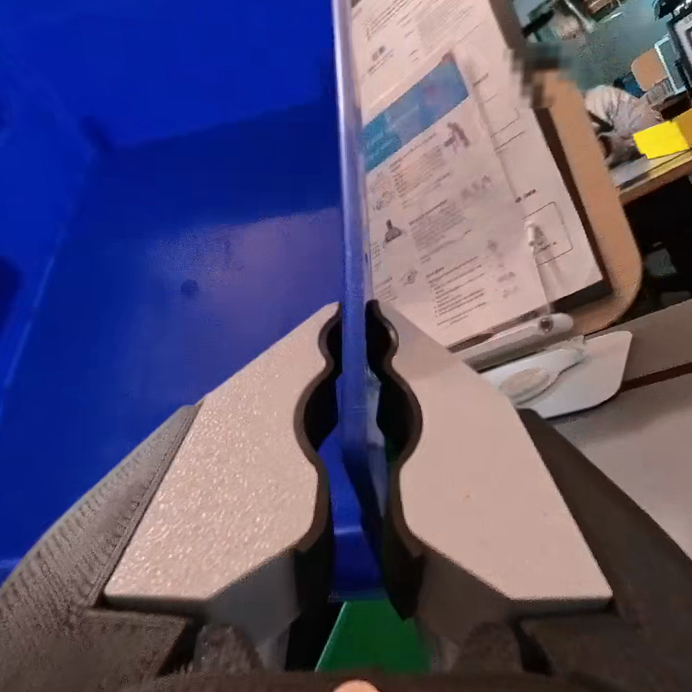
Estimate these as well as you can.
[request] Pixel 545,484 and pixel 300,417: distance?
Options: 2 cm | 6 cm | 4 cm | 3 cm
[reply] 4 cm
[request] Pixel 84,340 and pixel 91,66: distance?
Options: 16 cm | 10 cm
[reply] 16 cm
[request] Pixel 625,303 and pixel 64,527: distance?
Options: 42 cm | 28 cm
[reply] 42 cm
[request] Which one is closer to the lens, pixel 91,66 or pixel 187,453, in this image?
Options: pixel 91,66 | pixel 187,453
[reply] pixel 187,453
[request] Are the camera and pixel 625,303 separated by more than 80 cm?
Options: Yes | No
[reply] No
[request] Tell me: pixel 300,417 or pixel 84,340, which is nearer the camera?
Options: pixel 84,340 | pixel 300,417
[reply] pixel 300,417
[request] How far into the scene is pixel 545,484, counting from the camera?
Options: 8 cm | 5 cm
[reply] 8 cm
